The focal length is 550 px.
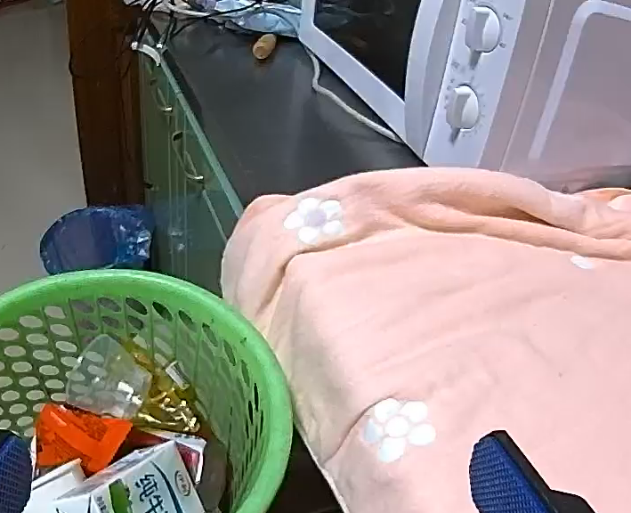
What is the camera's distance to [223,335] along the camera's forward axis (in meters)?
0.41

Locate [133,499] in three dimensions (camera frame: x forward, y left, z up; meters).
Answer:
(0.315, 0.115, -0.157)

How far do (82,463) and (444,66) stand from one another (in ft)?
1.49

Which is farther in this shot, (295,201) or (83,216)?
(83,216)

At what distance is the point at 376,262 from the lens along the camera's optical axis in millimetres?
421

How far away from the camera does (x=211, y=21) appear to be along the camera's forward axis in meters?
0.81

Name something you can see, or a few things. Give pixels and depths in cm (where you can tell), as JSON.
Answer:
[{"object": "peach blanket", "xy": [540, 367], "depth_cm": 36.6}, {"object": "white milk carton", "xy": [126, 510], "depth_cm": 30.4}, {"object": "blue-lined bin", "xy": [96, 238], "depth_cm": 123.3}, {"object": "orange wrapper", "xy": [75, 435], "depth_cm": 37.6}, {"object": "clear crumpled bottle", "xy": [105, 370]}]

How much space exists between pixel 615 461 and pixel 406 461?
153mm

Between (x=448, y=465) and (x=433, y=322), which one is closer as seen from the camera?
(x=448, y=465)

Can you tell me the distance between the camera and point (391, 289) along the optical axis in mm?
400

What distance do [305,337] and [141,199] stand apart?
99.1cm

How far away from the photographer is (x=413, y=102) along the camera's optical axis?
51.0 centimetres

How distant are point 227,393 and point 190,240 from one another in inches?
16.46

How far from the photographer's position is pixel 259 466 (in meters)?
0.33

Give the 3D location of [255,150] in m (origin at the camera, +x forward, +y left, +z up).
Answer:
(0.542, 0.059, 0.106)

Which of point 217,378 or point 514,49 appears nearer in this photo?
point 514,49

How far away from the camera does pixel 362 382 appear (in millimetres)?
342

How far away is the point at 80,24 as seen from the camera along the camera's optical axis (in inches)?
37.20
